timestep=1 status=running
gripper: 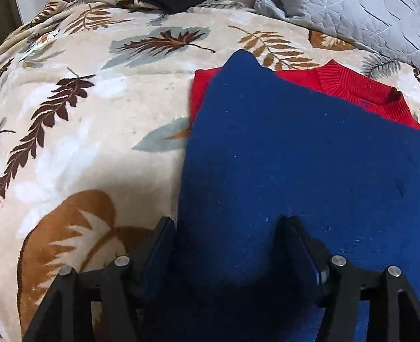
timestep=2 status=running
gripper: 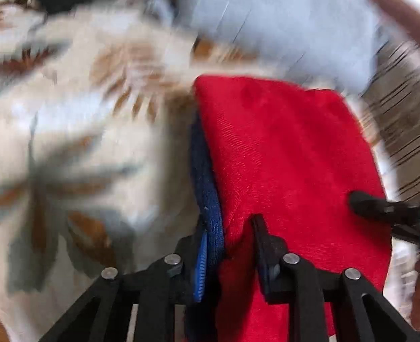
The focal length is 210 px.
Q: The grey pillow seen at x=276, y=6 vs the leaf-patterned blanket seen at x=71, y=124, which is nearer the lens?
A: the leaf-patterned blanket
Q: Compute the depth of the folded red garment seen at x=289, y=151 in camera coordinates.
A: 0.148 m
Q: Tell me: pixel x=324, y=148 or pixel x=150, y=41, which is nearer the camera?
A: pixel x=324, y=148
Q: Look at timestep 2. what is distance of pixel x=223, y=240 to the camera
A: 0.101 m
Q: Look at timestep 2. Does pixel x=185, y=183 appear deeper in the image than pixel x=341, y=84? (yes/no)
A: no
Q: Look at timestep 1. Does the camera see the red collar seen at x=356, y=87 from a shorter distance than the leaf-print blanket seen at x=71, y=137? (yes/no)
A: no
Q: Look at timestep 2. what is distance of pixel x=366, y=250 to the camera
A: 0.119 m
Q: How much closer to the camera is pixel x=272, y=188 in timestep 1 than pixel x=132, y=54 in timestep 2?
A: 0.094 m
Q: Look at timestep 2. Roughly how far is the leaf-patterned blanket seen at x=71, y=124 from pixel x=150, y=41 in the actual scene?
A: 0.167 m
